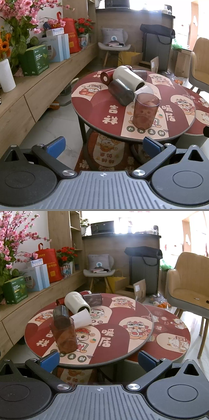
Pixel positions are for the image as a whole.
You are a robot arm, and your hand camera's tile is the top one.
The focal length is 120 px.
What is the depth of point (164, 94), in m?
0.49
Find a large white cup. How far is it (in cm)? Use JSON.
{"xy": [128, 79], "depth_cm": 47.4}
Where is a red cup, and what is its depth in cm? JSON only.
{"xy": [106, 77], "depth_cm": 53.6}
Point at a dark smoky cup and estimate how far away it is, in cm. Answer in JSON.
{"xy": [121, 92], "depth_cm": 39.9}
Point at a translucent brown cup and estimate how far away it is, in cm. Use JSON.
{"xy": [145, 111], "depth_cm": 29.8}
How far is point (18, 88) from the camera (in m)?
0.58
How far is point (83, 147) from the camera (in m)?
0.78
